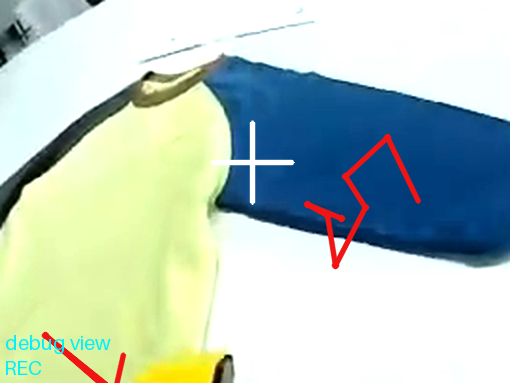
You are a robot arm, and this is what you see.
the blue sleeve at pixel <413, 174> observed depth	22.2 cm
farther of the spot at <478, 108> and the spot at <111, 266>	the spot at <111, 266>
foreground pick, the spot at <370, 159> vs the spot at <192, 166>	the spot at <370, 159>
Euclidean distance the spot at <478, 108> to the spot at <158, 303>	25.1 cm
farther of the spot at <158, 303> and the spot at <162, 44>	the spot at <162, 44>
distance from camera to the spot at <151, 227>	29.4 cm
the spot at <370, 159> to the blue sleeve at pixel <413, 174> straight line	3.2 cm
